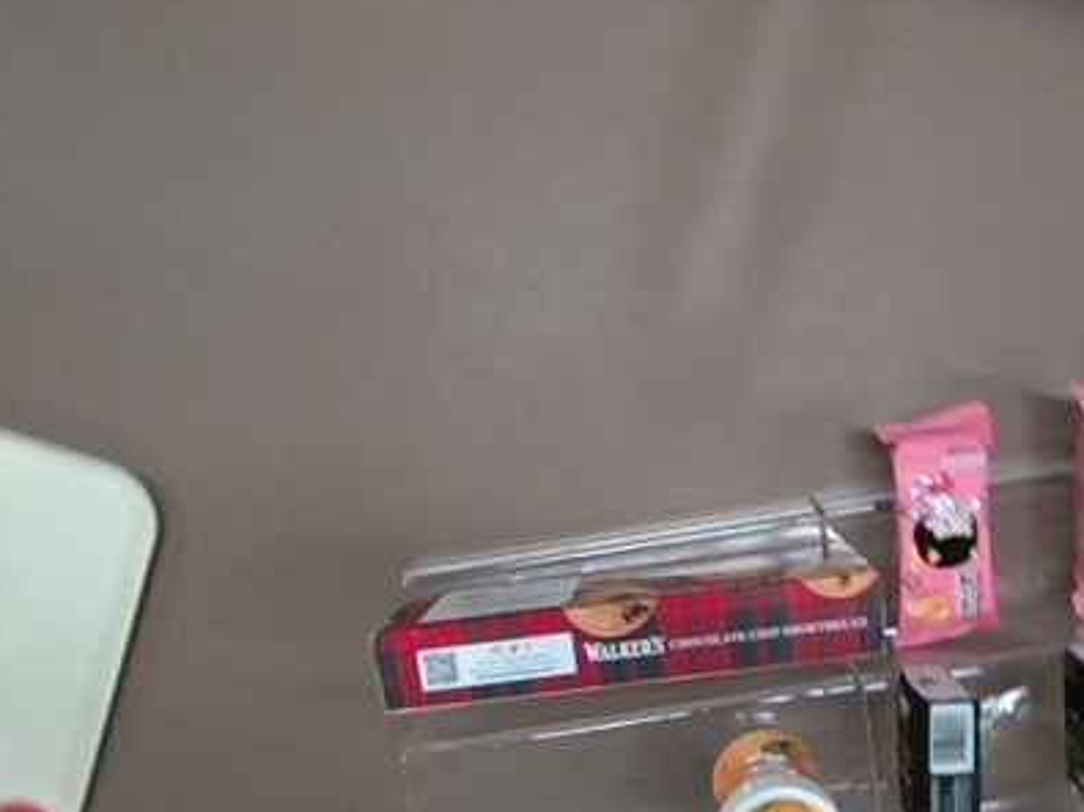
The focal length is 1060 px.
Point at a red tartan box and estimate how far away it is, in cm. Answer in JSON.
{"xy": [791, 604], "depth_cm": 49.6}
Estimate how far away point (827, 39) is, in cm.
58.4
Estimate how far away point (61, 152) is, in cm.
57.5
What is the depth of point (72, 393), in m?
0.586
